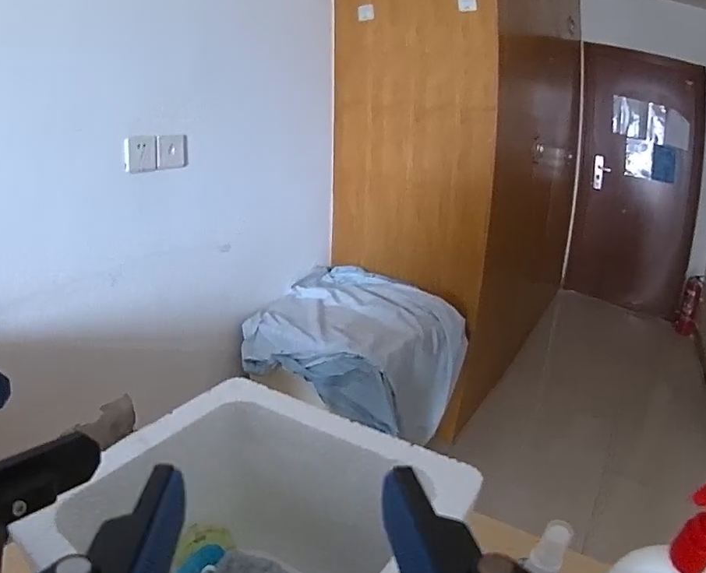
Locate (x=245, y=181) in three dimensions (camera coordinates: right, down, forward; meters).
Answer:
(-0.306, -0.313, 1.359)

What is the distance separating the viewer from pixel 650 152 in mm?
3093

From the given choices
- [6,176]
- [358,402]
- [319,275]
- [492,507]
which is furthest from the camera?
[319,275]

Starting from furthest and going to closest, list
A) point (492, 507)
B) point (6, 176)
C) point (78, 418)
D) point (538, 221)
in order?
point (538, 221), point (492, 507), point (78, 418), point (6, 176)

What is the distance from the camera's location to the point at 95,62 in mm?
876

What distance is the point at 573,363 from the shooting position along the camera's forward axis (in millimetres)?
2470

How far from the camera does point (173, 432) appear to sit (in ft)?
0.809

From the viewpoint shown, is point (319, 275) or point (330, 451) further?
point (319, 275)

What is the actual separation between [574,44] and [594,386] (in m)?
2.302

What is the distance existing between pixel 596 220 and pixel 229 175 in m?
3.175

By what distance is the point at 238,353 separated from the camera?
1480mm

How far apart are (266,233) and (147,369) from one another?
565 mm

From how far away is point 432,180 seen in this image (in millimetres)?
1535

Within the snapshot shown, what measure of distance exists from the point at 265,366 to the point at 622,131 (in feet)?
10.942

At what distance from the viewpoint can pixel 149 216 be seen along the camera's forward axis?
3.608ft

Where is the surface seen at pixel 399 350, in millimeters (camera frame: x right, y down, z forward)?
(130, 176, 1322)

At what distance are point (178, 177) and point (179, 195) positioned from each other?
1.97 inches

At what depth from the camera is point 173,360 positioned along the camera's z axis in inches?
49.48

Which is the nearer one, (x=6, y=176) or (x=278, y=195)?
(x=6, y=176)

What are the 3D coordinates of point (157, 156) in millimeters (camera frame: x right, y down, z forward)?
(-467, -336, 1082)

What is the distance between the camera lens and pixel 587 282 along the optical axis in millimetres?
3626

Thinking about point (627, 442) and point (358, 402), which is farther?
point (627, 442)

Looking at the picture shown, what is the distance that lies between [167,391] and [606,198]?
3.480 m
